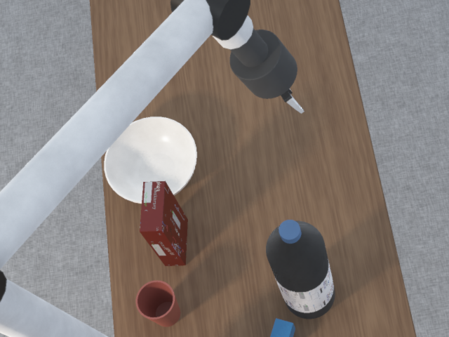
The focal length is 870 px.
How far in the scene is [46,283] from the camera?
258.6cm

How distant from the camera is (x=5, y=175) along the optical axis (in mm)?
2768

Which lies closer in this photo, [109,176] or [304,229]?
[304,229]

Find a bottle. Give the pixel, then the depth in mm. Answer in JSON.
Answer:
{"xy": [301, 268], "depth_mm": 1265}

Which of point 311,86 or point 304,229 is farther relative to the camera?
point 311,86

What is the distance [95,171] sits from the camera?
106.94 inches

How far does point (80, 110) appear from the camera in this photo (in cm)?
89.8

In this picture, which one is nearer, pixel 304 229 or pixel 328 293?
pixel 304 229

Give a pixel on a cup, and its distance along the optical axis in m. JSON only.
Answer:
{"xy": [158, 303], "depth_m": 1.529}

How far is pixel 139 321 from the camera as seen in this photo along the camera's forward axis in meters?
1.534

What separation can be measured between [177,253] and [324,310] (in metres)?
0.268

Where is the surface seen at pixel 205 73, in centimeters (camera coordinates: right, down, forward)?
(-3.7, -18.7, 172.4)

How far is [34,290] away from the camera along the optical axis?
2584mm

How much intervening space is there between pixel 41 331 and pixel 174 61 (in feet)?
1.060

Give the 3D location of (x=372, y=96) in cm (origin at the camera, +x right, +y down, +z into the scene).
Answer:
(44.8, -21.8, 265.5)

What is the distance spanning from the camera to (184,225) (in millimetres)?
1571

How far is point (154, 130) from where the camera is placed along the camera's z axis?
5.442 ft

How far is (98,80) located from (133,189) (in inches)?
10.49

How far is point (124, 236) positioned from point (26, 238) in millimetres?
781
